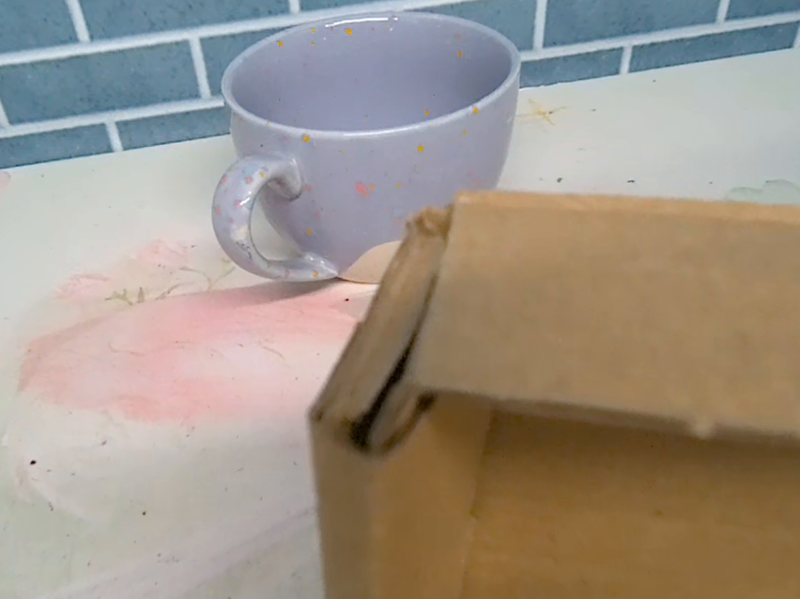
Prompt: What does the lavender speckled mug measure across?
Response: 10.4 cm

Prompt: Where along the depth axis is the lavender speckled mug, counting from the camera?
Response: 34.6 cm

